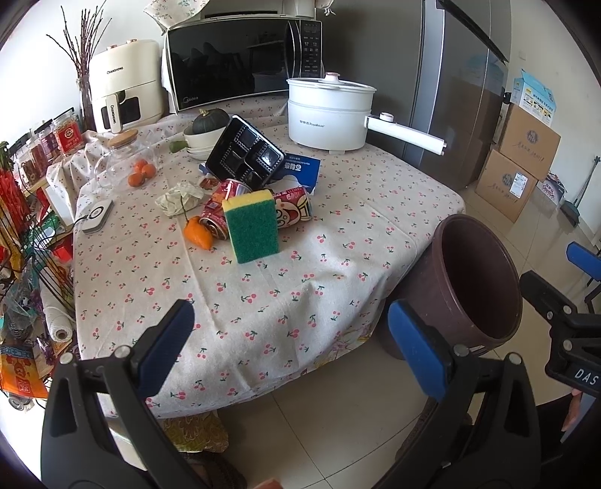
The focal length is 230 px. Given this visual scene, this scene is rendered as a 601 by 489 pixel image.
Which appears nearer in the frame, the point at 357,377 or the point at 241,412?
the point at 241,412

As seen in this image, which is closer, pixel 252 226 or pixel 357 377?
pixel 252 226

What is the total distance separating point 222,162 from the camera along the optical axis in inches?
14.68

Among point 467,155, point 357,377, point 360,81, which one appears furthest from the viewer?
point 467,155

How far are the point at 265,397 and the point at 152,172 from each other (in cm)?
59.0

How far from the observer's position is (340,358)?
0.486 m

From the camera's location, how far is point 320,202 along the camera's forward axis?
0.389 m

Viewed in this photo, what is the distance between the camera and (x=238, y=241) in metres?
0.280

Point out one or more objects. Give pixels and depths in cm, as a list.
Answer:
- microwave [240,64]: 49.1 cm
- white electric pot [329,113]: 47.2 cm
- black plastic tray [245,154]: 35.4 cm
- orange pepper [198,235]: 31.0 cm
- crumpled paper [180,198]: 36.0 cm
- table [338,241]: 31.7 cm

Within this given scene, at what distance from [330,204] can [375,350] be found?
14.92 inches

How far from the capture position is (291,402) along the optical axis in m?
0.419

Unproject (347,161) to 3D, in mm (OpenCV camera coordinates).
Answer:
(134, -177, 517)

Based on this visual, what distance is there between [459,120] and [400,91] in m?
0.259

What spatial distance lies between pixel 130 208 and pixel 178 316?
428mm

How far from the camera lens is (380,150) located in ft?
1.934

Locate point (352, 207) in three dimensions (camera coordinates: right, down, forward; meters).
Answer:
(0.104, -0.050, 0.380)

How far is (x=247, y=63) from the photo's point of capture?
1.634 ft

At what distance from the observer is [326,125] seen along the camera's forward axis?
49.4 centimetres
